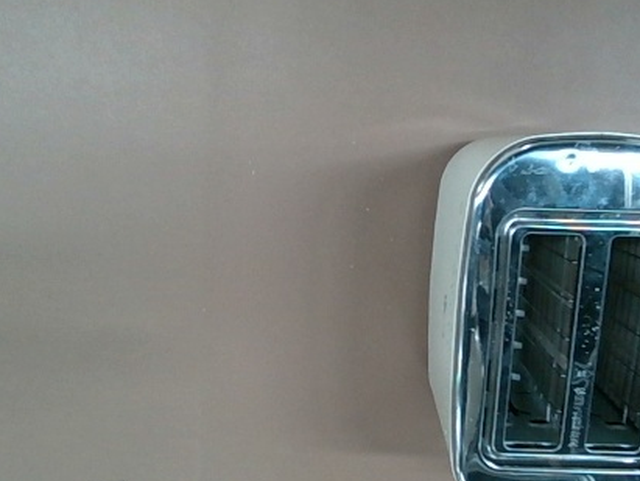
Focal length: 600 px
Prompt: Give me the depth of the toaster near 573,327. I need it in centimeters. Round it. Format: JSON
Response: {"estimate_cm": 36}

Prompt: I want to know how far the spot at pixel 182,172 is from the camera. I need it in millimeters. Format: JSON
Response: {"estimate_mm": 538}

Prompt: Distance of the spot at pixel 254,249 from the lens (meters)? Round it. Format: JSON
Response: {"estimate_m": 0.54}

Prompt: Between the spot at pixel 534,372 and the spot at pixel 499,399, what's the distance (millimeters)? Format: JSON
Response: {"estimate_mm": 69}

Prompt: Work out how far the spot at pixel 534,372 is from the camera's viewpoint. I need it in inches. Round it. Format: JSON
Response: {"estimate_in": 17}

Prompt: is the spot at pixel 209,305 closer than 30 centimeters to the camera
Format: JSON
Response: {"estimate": false}

